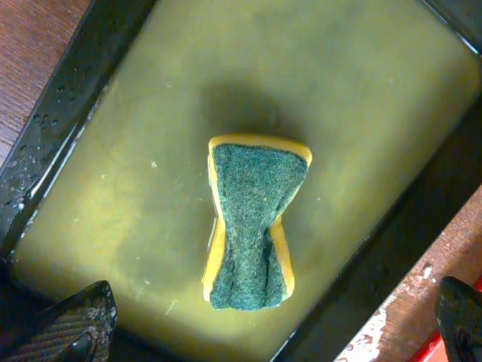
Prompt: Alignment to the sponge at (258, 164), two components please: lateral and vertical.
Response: That's 0.9cm left and 0.9cm up.

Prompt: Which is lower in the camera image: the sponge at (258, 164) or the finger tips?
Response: The finger tips are lower in the camera image.

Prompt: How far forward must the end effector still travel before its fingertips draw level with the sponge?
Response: 7.8cm forward.

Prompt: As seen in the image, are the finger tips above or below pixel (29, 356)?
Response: In the image, the finger tips are above pixel (29, 356).

